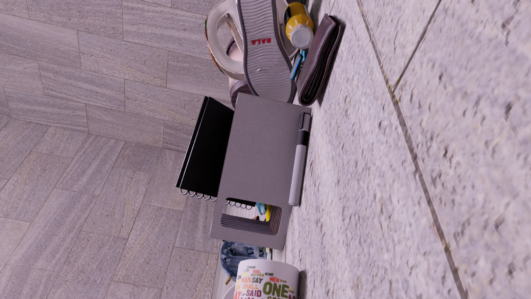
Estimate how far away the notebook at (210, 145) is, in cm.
72.5
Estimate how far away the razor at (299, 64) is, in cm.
66.3
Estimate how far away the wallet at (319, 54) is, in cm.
55.0
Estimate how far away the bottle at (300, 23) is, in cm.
72.6
